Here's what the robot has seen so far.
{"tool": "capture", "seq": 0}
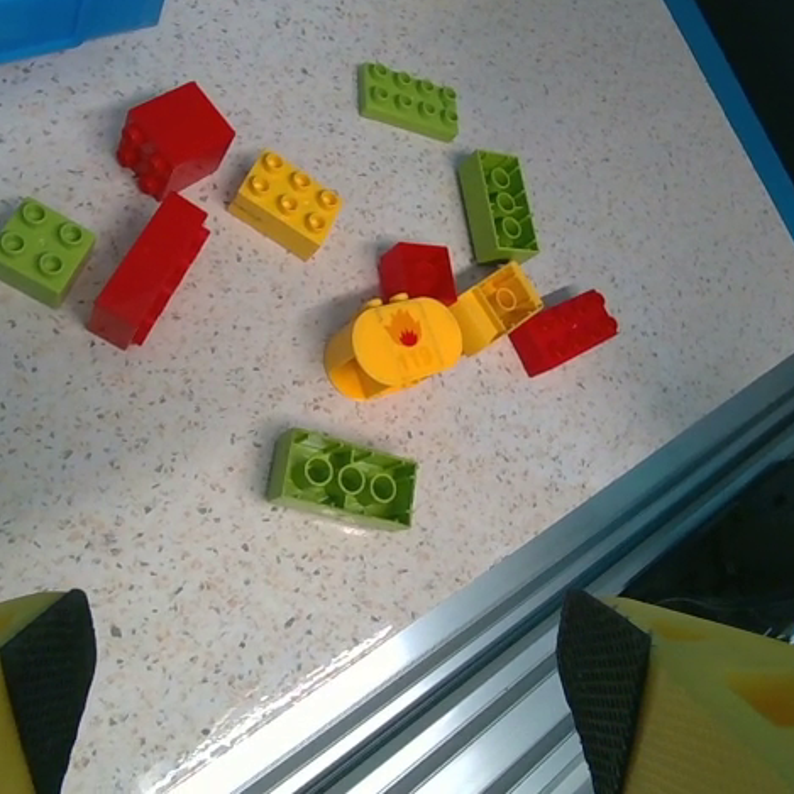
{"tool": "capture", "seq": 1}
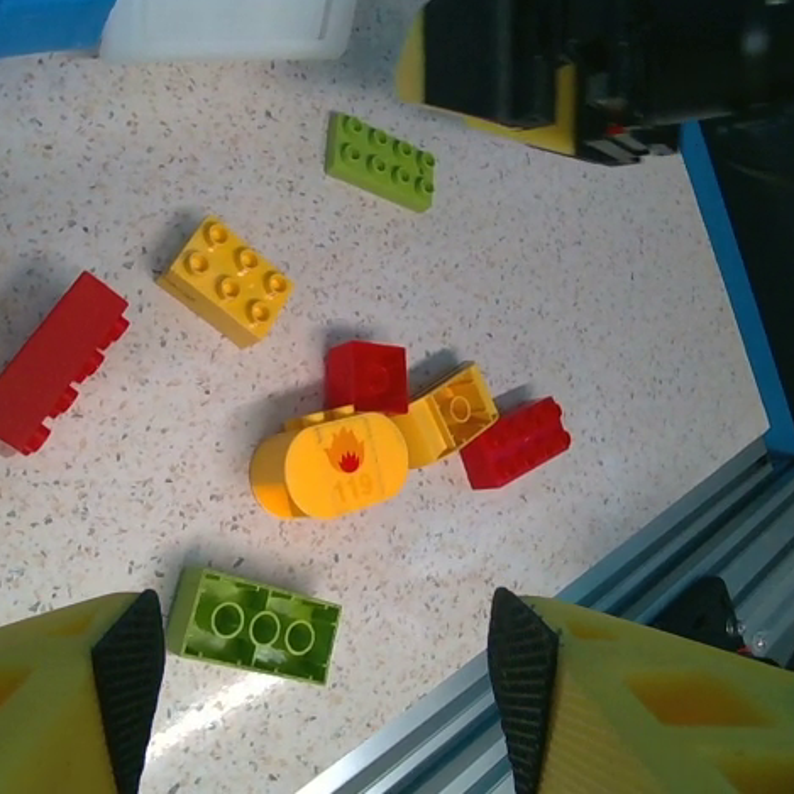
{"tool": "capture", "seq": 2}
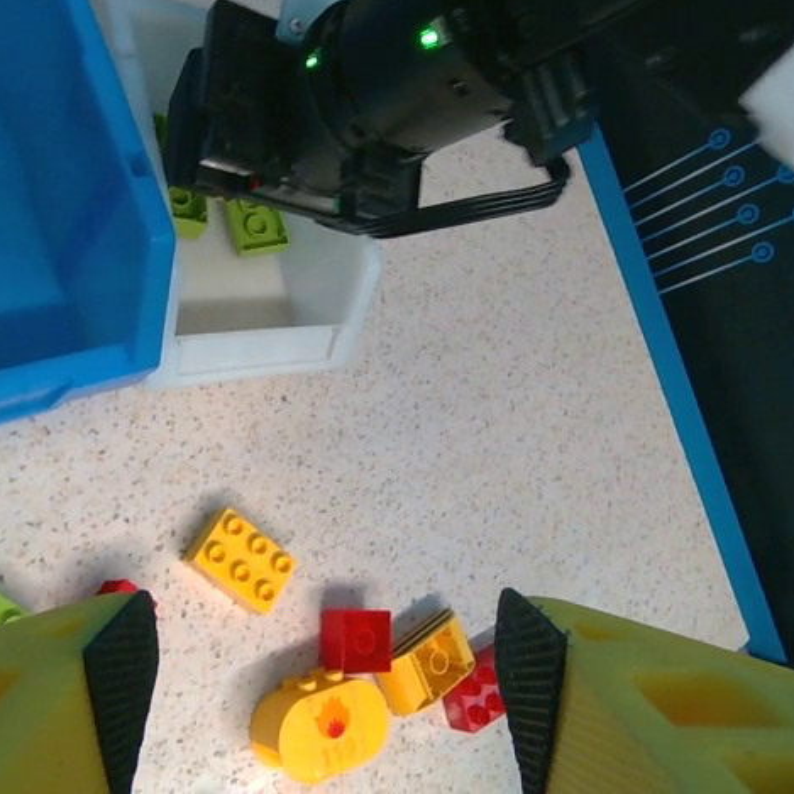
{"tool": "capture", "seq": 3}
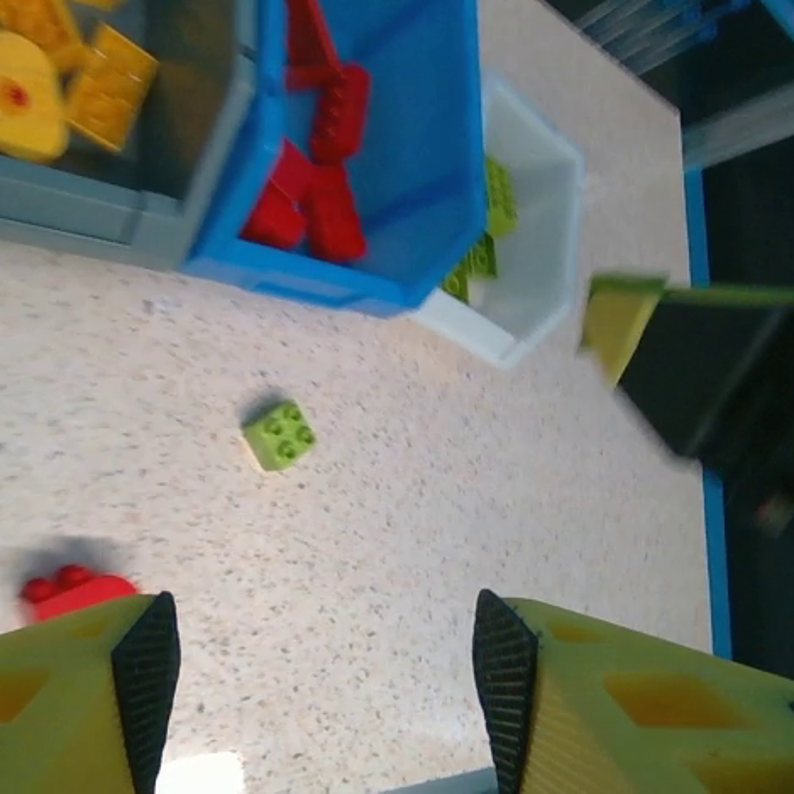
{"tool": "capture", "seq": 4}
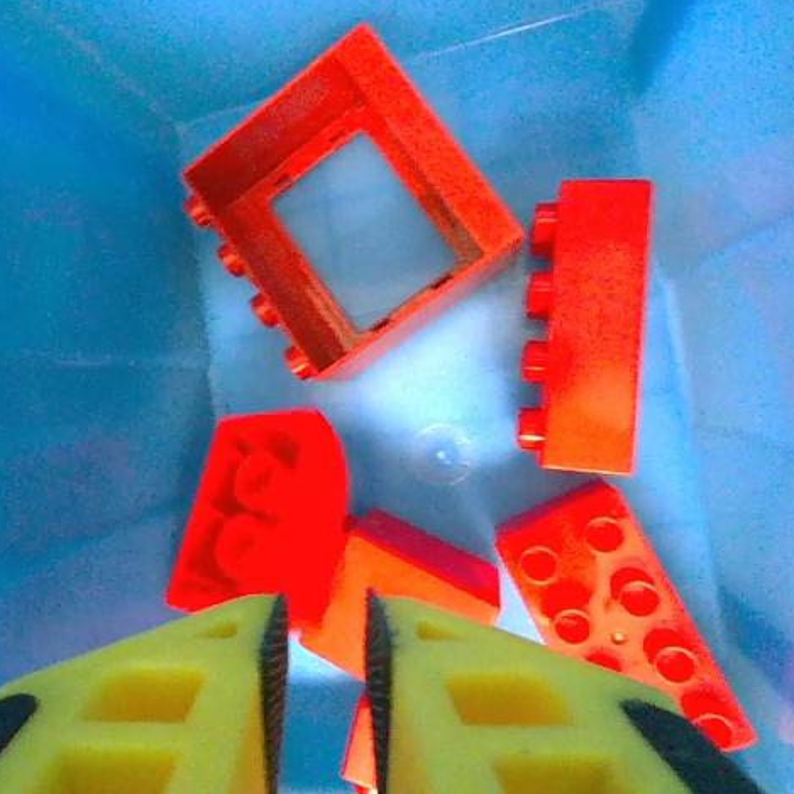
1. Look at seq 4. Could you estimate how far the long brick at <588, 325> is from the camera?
Around 0.143 m
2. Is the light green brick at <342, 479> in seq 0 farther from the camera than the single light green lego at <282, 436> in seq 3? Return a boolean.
False
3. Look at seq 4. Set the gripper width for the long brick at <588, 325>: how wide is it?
Around 0.020 m
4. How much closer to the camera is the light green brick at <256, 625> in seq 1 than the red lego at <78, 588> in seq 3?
0.040 m
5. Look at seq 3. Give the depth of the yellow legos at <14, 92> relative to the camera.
Around 0.306 m
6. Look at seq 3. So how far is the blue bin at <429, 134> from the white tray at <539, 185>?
Around 0.159 m
